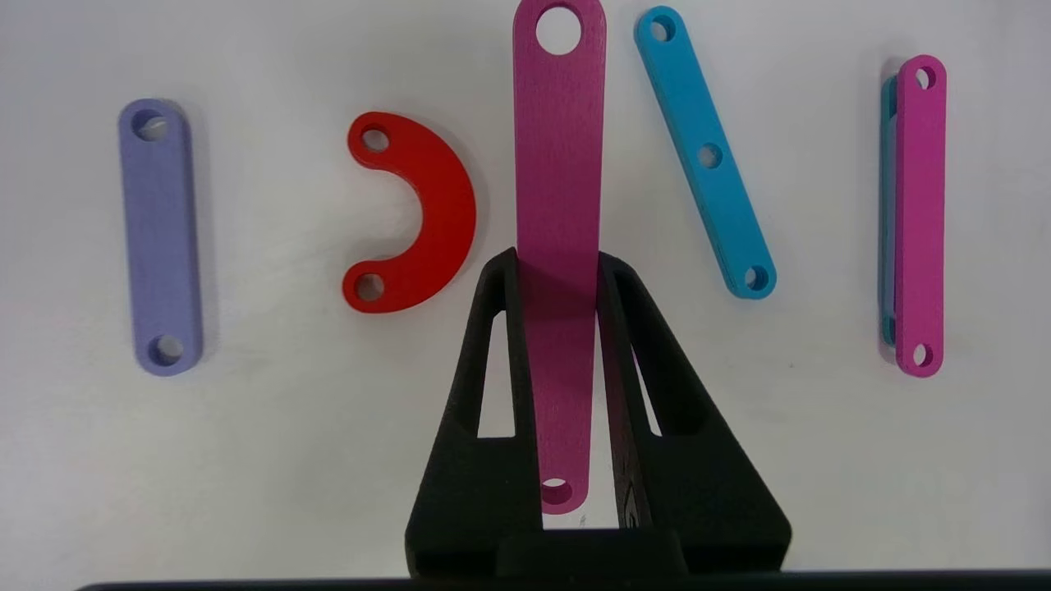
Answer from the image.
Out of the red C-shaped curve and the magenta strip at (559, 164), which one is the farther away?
The red C-shaped curve
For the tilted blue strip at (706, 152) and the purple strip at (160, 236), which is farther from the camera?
The tilted blue strip
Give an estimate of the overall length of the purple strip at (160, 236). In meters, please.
Approx. 0.088 m
